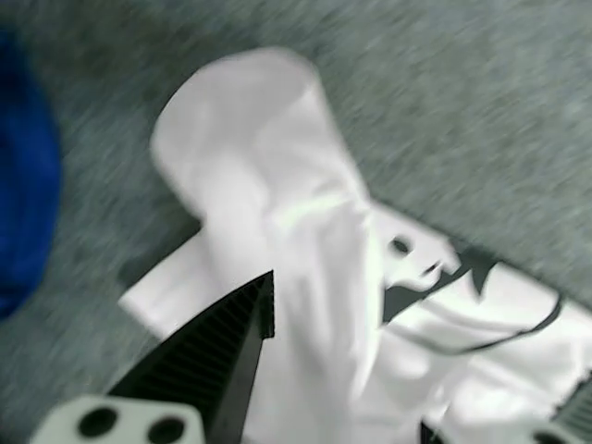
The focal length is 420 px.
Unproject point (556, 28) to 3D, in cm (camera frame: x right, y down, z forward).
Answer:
(13.3, -9.9, 21.3)

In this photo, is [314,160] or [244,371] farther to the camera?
[314,160]

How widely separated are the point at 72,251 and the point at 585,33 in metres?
0.279

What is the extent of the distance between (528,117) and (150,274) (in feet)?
0.673

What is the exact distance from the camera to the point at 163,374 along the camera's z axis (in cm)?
8.5

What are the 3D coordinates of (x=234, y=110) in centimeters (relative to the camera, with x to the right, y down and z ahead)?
(-2.8, -5.2, 19.3)

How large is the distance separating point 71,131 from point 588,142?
25.8cm

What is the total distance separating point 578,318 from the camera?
213 millimetres

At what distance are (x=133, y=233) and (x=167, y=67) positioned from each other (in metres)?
0.081

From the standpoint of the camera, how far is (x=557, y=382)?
0.206 m

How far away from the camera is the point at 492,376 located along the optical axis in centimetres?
20.7

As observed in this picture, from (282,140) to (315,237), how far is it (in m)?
0.048

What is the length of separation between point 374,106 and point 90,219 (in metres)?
0.148

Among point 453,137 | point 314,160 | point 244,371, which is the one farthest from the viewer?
point 453,137

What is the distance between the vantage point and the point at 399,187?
0.692 feet

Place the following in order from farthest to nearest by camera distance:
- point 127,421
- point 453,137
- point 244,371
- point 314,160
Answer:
point 453,137
point 314,160
point 244,371
point 127,421

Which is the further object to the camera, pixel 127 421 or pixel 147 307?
pixel 147 307

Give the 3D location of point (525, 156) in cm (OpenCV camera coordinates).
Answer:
(11.8, -3.4, 21.5)

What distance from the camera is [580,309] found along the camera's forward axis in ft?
0.726

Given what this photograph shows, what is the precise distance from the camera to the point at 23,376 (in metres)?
0.204

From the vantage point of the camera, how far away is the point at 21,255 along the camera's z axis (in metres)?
0.196

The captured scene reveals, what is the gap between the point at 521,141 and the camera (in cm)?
21.4

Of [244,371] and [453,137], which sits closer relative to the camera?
[244,371]
